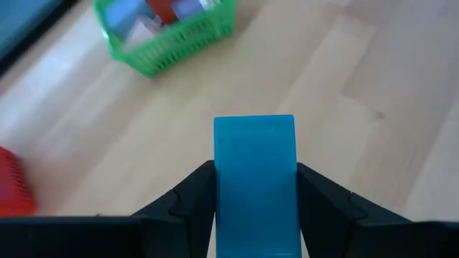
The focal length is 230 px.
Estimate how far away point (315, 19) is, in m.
0.28
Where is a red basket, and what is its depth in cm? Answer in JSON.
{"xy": [18, 205], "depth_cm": 23.6}
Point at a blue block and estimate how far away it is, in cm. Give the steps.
Pixel: (255, 150)
Opposite edges: (217, 188), (296, 186)
Apparent size = √((296 − 217)² + (188 − 186)²) = 79 px
Real size ≈ 3.2 cm
Depth = focal length × real size ÷ apparent size = 230 × 3.2 ÷ 79 = 9.3 cm
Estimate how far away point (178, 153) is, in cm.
25.1
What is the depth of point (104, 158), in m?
0.27
